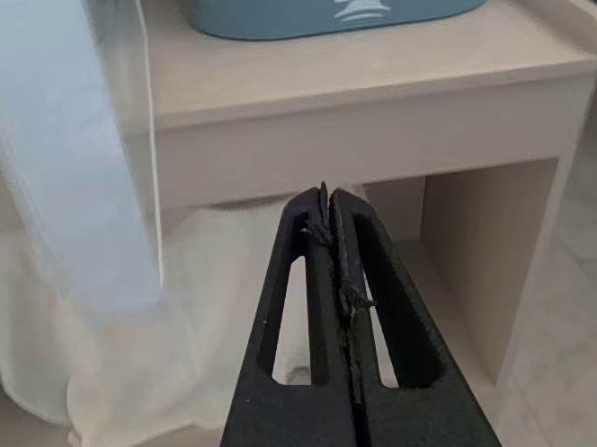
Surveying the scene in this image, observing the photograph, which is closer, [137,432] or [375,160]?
[375,160]

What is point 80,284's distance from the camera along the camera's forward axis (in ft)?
0.835

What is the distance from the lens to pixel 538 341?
133.3 cm

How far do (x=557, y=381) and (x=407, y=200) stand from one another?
1.921ft

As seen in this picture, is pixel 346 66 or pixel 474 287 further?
pixel 474 287

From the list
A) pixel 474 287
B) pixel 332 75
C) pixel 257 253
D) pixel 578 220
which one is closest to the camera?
pixel 332 75

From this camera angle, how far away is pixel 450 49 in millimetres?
540

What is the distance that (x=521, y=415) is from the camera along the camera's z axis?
1.214 meters

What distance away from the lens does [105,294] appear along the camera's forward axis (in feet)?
0.856

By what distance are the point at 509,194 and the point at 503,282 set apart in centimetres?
12.2

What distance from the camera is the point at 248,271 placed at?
70.6 centimetres

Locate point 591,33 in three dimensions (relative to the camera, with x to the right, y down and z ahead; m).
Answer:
(0.251, -0.163, 0.511)

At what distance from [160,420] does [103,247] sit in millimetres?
594

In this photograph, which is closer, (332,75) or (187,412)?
(332,75)

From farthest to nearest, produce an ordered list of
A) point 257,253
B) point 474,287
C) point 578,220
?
point 578,220 > point 474,287 > point 257,253

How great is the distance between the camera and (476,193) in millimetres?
791

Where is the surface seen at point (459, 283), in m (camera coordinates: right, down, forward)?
(0.247, 0.092, 0.899)

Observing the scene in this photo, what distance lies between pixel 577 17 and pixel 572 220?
4.014ft

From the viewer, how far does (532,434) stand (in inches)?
46.47

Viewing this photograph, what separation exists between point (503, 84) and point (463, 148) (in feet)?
0.225

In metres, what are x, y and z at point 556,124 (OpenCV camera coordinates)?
(0.242, -0.093, 0.554)

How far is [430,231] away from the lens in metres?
0.997

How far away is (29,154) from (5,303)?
0.559m
